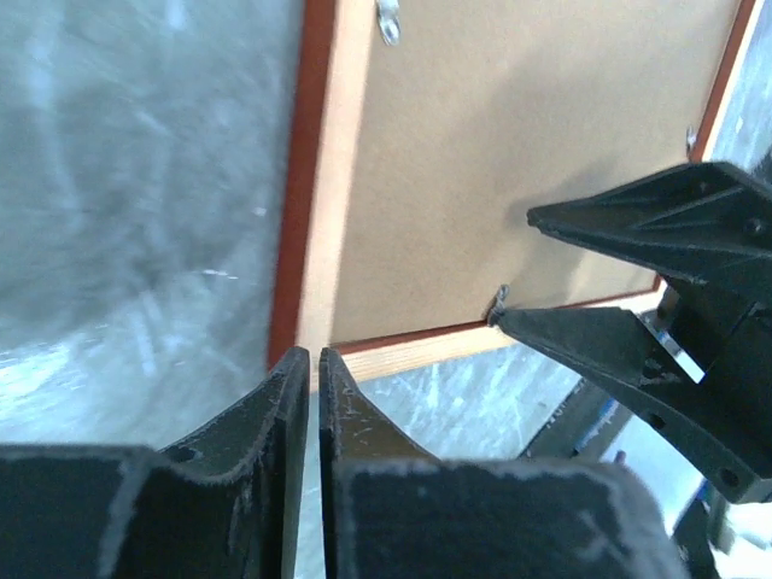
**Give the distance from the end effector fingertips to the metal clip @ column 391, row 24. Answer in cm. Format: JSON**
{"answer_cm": 11.6}

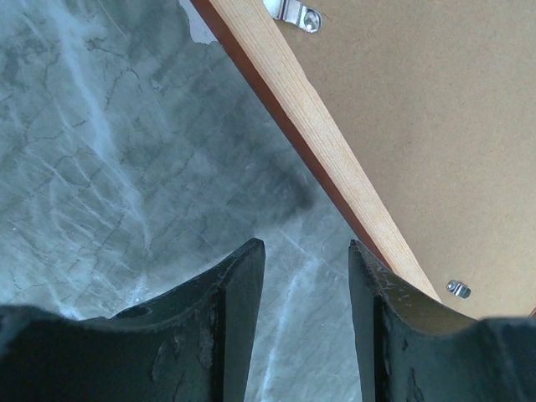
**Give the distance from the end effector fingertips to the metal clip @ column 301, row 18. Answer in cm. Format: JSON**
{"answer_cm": 8.6}

